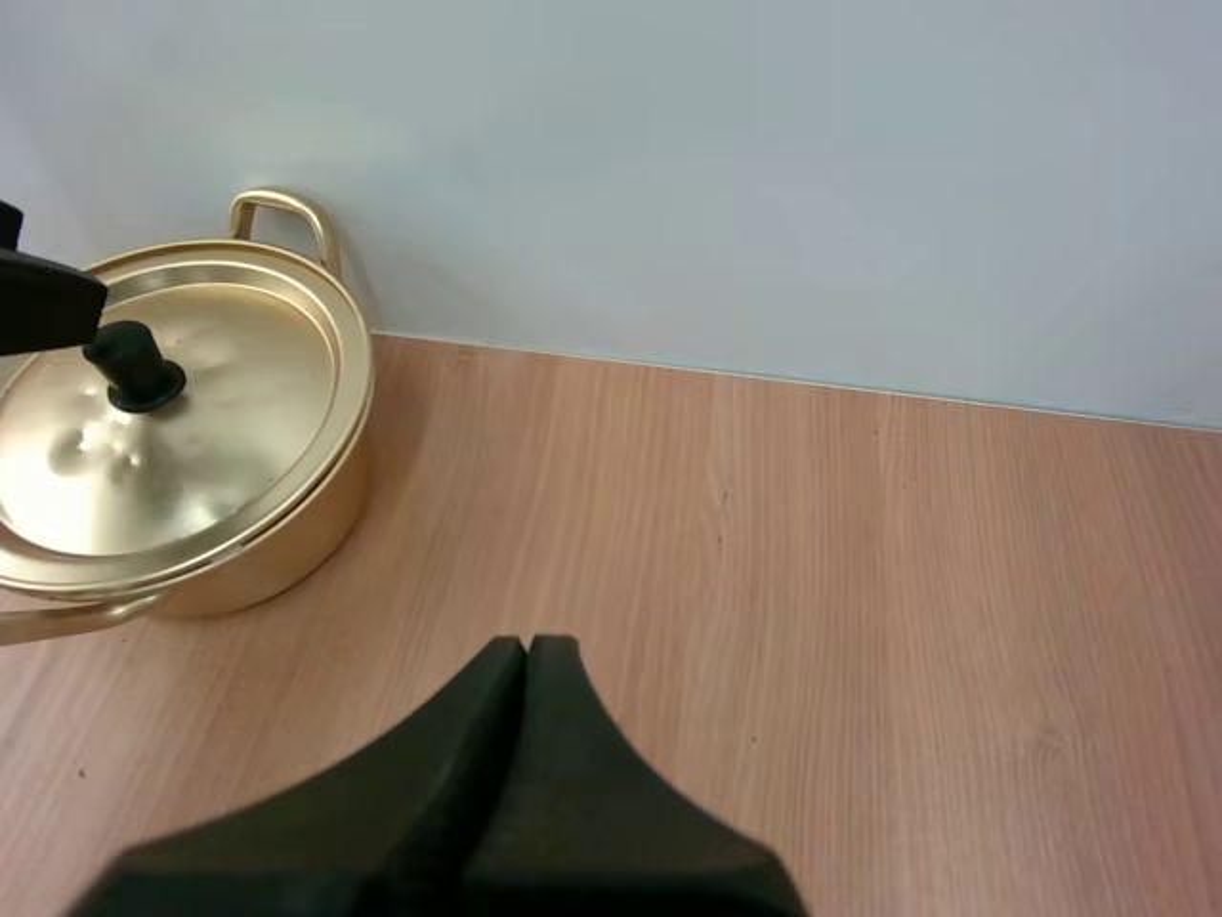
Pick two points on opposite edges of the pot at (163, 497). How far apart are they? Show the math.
Actual span: about 16.4 cm
Edge pixels: (186, 243), (186, 616)
Apparent span = 616 - 243 = 373 px
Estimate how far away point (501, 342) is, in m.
0.39
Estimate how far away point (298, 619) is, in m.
0.31
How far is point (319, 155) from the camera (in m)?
0.31
